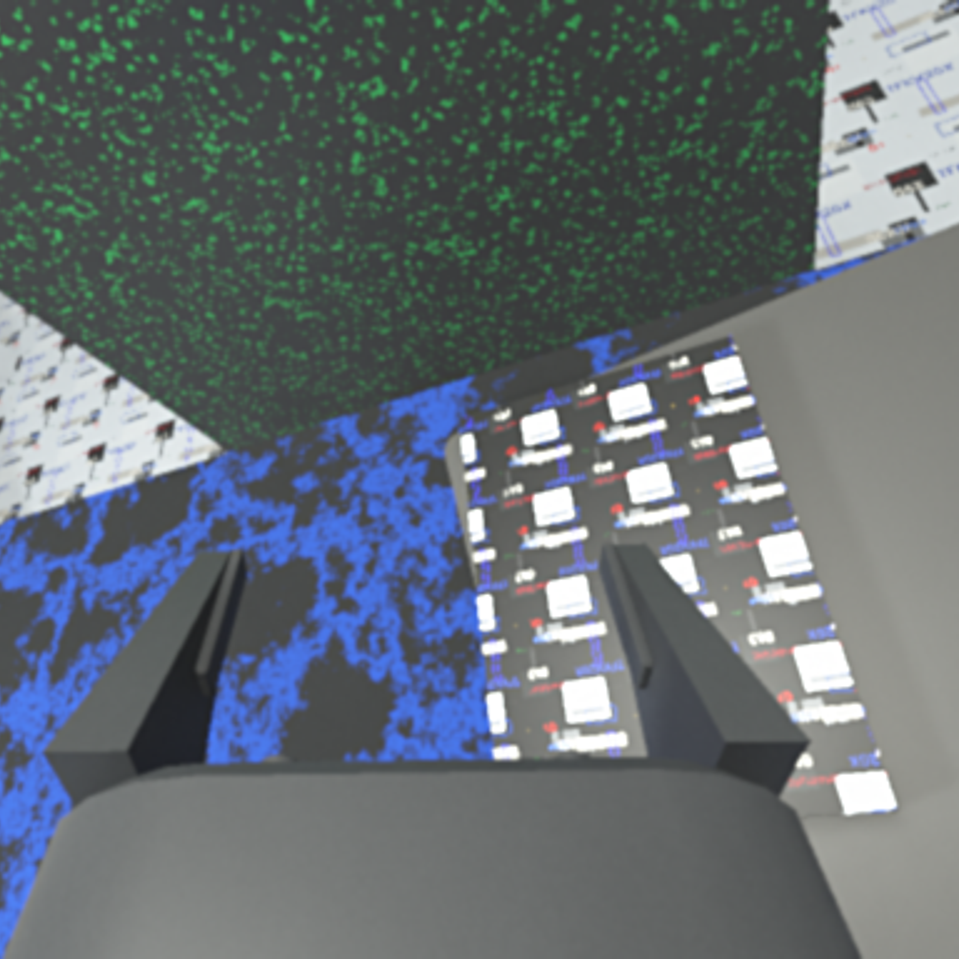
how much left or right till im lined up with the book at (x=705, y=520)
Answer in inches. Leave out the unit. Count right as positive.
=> 5.8
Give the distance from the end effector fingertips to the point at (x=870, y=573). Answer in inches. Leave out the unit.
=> 11.3
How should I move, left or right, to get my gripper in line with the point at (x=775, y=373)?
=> right
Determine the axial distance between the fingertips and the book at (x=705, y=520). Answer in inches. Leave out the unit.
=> 6.6
